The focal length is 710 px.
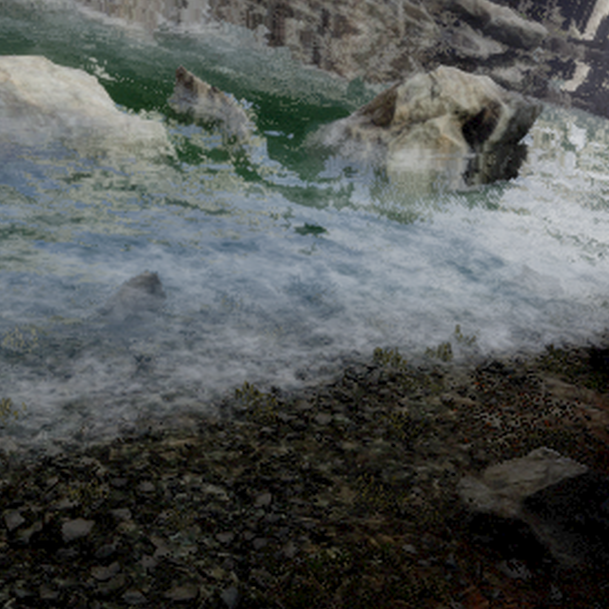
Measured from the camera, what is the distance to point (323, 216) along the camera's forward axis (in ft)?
59.3

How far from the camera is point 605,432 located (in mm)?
8344

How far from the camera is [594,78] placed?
5434cm

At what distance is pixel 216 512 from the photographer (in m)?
6.11

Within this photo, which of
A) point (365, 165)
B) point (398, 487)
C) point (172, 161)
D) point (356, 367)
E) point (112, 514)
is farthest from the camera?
point (365, 165)

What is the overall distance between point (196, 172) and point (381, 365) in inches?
408

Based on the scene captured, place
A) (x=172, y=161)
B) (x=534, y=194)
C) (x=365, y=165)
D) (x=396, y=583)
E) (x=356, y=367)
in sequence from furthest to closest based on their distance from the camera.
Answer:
(x=534, y=194) > (x=365, y=165) > (x=172, y=161) > (x=356, y=367) > (x=396, y=583)

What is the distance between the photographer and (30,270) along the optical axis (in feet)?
38.1

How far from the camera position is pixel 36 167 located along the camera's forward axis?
1468 centimetres

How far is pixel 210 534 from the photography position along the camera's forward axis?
584 cm

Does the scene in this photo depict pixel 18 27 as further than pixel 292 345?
Yes

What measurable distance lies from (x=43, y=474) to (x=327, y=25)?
1336 inches

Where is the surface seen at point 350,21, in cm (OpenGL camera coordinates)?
(235, 1398, -3652)

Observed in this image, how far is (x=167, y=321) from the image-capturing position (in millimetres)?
10477

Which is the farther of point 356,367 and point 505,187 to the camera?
point 505,187

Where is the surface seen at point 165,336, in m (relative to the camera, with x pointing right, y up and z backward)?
(-1.91, -0.48, -9.91)

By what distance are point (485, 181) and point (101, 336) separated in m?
17.7

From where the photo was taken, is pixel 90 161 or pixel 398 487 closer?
pixel 398 487

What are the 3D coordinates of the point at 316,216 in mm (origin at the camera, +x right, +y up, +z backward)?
(338, 2129, -17943)

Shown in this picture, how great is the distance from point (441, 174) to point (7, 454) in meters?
16.8

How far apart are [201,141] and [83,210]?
6100mm

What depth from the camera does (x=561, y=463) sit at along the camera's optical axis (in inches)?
257

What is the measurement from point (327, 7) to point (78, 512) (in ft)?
115
